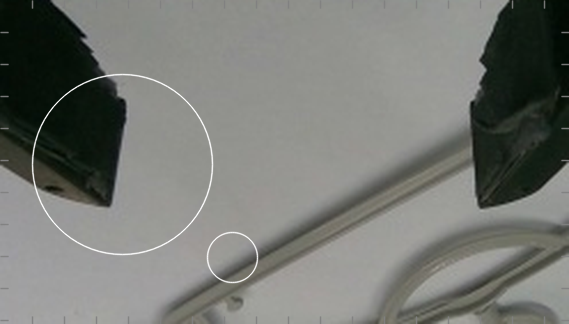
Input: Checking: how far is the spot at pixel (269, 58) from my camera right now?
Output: 8.7 inches
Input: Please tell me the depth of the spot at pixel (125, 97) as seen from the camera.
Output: 9.2 inches
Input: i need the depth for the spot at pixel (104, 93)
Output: 3.8 inches
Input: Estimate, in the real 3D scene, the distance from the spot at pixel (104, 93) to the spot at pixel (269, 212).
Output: 6.8 inches
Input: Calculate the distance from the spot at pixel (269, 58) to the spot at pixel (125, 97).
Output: 2.7 inches
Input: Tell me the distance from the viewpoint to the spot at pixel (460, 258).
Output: 10.7 inches
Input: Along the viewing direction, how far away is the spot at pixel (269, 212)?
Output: 10.3 inches
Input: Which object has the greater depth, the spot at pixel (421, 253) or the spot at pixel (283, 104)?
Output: The spot at pixel (421, 253)
